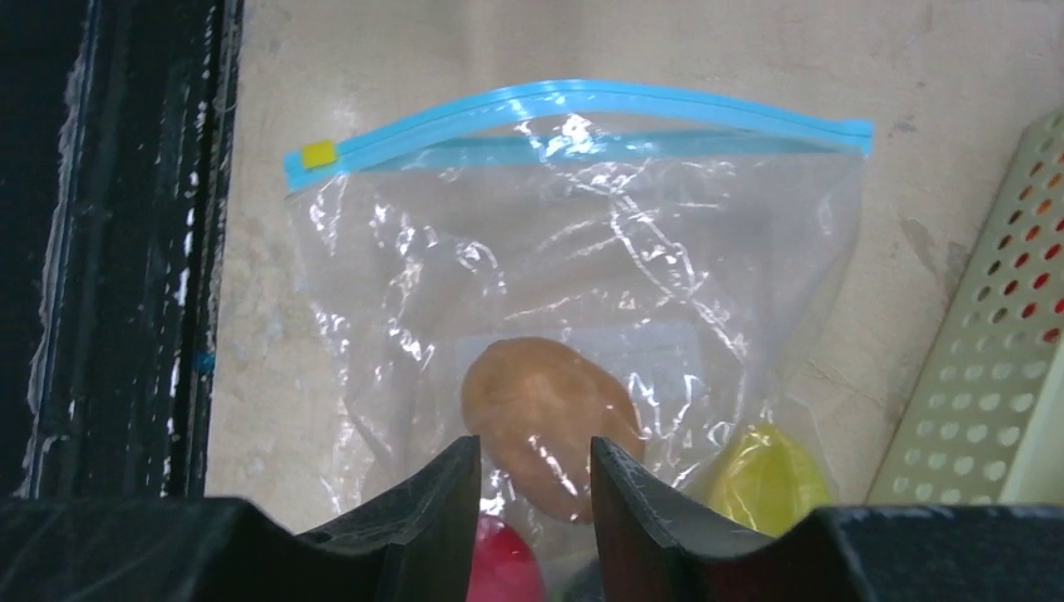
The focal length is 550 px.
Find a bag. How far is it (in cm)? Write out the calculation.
Location: (607, 218)
Edges: (337, 370), (837, 282)
Span in pixels = sqrt((837 - 337)**2 + (370 - 282)**2) = 508 px
Real span ~ 26.6 cm
Distance = focal length * real span / span in pixels = 550 * 26.6 / 508 = 28.8 cm
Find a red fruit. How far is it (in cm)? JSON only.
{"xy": [515, 577], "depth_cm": 21.7}
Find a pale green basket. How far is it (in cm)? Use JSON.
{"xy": [976, 445], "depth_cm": 22.2}
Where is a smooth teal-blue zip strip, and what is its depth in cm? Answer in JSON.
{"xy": [397, 147], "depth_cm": 21.3}
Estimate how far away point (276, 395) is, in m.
0.272
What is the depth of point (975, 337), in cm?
25.6
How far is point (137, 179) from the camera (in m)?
0.279
